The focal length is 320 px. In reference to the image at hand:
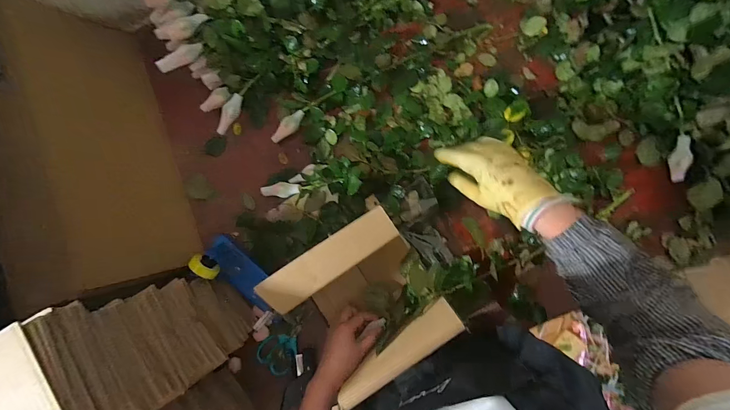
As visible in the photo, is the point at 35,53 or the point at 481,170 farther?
the point at 35,53

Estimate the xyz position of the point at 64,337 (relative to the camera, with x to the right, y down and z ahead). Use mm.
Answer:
(-326, 144, 344)

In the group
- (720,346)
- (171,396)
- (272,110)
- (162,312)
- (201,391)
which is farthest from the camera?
(272,110)

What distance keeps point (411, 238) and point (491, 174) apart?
25.9 centimetres

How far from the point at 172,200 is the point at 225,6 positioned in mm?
571

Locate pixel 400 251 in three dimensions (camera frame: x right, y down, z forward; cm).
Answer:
(7.0, 9.2, 62.3)

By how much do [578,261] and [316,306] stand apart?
1.473ft

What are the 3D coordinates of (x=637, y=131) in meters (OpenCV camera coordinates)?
(0.535, -0.144, 0.623)

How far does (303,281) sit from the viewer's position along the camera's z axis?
0.45m

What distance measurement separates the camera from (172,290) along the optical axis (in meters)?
0.52

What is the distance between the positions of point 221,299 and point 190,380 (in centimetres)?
16.3

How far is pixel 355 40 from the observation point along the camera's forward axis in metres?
0.67

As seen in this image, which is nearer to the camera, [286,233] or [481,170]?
[481,170]

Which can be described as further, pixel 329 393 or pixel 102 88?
pixel 102 88

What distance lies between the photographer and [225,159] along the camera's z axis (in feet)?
2.34

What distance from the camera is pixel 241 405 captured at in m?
0.61

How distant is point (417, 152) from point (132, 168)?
2.369ft

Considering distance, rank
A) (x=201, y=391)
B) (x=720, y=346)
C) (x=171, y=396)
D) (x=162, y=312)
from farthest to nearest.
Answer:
(x=201, y=391) → (x=162, y=312) → (x=171, y=396) → (x=720, y=346)

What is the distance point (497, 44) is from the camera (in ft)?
2.20

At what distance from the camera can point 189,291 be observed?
540mm

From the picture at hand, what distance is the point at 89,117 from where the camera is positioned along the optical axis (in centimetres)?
71.8

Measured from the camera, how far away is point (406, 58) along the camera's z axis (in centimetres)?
66.1

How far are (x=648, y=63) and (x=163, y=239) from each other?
1.19m
